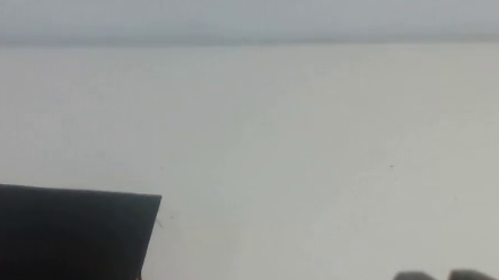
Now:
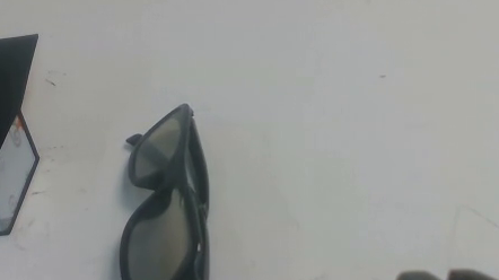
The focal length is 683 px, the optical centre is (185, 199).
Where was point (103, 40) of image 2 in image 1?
[209, 187]
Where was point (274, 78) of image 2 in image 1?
[362, 274]
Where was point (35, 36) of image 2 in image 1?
[159, 197]
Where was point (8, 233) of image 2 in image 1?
out of view
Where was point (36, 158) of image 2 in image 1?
out of view
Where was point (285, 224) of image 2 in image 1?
out of view
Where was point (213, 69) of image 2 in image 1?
[308, 248]
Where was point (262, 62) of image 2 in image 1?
[353, 252]
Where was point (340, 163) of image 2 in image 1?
out of view
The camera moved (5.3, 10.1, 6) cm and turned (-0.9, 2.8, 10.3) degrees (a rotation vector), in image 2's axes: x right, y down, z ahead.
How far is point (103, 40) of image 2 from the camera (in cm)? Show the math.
In image 1: (209, 187)
Lens distortion: small
Without the rotation = (209, 187) rotated by (0.9, -2.8, -10.3) degrees = (172, 175)
Parallax in y = 175 - 40 = 135 px
Pixels from centre = 175 - 199 = -24 px
Depth = (focal length * move down - pixels from centre * move ahead) / parallax = (683 * 10.1 - (-24) * 6) / 135 = (6898.3 - (-144)) / 135 = 7042.3 / 135 = 52.2 cm
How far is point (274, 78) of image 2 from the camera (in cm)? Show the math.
In image 1: (362, 274)
Lens distortion: small
Without the rotation = (362, 274) rotated by (0.9, -2.8, -10.3) degrees = (336, 233)
Parallax in y = 233 - 78 = 155 px
Pixels from centre = 233 - 199 = 34 px
Depth = (focal length * move down - pixels from centre * move ahead) / parallax = (683 * 10.1 - 34 * 6) / 155 = (6898.3 - 204) / 155 = 6694.3 / 155 = 43.2 cm
